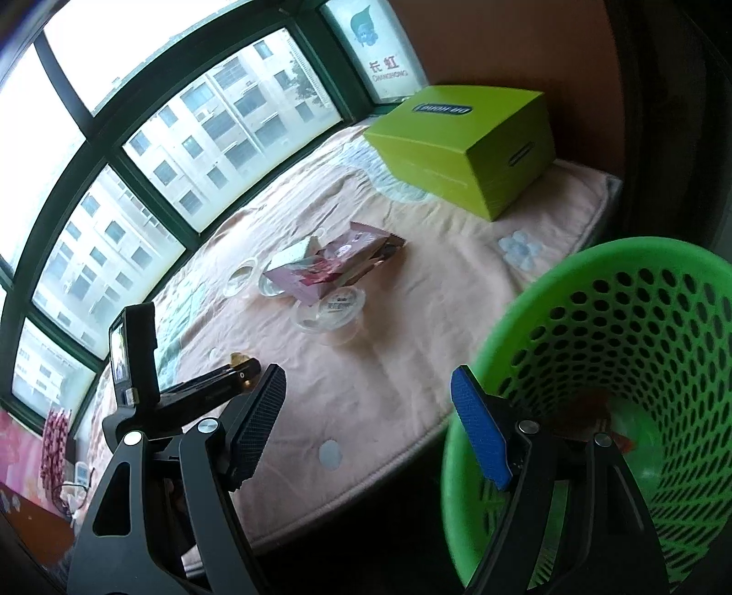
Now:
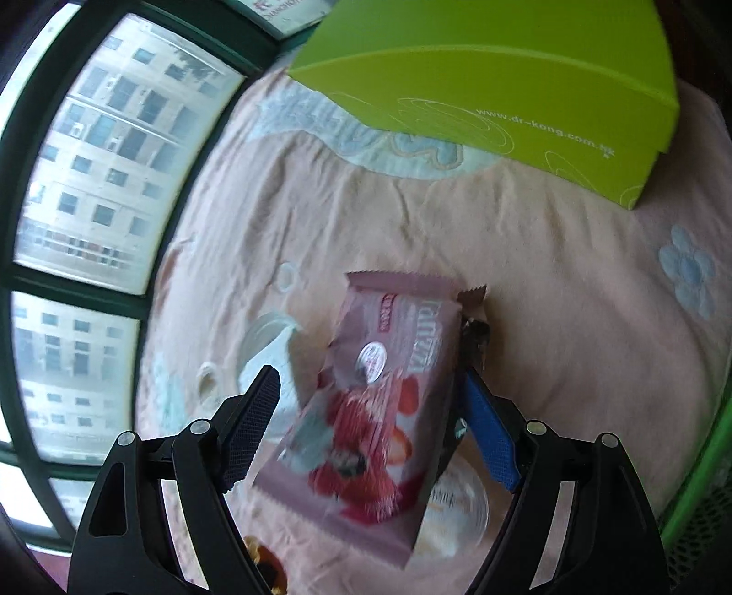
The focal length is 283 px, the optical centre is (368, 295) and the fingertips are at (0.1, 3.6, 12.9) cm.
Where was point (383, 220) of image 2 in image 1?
[378, 215]
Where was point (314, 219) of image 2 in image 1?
[346, 211]
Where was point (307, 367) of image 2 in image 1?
[314, 250]
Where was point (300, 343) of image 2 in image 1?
[315, 244]
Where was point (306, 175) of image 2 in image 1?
[353, 190]
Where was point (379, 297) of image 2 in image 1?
[358, 230]
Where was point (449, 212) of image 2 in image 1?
[406, 215]
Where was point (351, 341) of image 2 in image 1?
[338, 243]
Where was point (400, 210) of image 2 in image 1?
[386, 212]
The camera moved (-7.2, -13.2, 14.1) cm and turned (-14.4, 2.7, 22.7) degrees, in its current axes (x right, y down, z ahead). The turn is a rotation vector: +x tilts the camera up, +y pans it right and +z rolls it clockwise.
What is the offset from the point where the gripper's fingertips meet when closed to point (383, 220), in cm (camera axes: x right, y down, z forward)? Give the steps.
Match in image 1: (378, 215)
Lens distortion: small
With the camera's turn undone = (378, 215) rotated by (14.4, -2.7, -22.7) degrees = (315, 138)
Shift in y = 138 − 220 = -82 px
Pixels from centre = 138 − 295 = -157 px
Depth = (focal length × move down − pixels from centre × move ahead) ÷ shift = (283 × (-13.2) − (-157) × 14.1) ÷ (-82) = (-3735.6 − (-2213.7)) ÷ (-82) = -1521.9 ÷ (-82) = 18.6 cm
Right of the camera = (x − centre x) × depth ÷ focal length = (383 − 368) × 18.6 ÷ 283 = 1.0 cm
Down from the camera = (y − centre y) × depth ÷ focal length = (220 − 295) × 18.6 ÷ 283 = -4.9 cm
From the fingertips = (right, down, depth) − fingertips = (1.0, -4.9, 18.6) − (0.1, 3.6, 12.9) = (0.9, -8.5, 5.7) cm
If I closed now, would that point be between the fingertips? no
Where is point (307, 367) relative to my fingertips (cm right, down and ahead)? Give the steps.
Match in image 1: (314, 250)
Lens distortion: small
With the camera's turn undone = (314, 250) rotated by (14.4, -2.7, -22.7) degrees = (267, 203)
Shift in y = 203 − 367 = -164 px
Pixels from centre = 203 − 295 = -92 px
Depth = (focal length × move down − pixels from centre × move ahead) ÷ shift = (283 × (-13.2) − (-92) × 14.1) ÷ (-164) = (-3735.6 − (-1297.2)) ÷ (-164) = -2438.4 ÷ (-164) = 14.9 cm
Right of the camera = (x − centre x) × depth ÷ focal length = (307 − 368) × 14.9 ÷ 283 = -3.2 cm
Down from the camera = (y − centre y) × depth ÷ focal length = (367 − 295) × 14.9 ÷ 283 = 3.8 cm
From the fingertips = (right, down, depth) − fingertips = (-3.2, 3.8, 14.9) − (0.1, 3.6, 12.9) = (-3.3, 0.2, 2.0) cm
If I closed now, would that point be between the fingertips? no
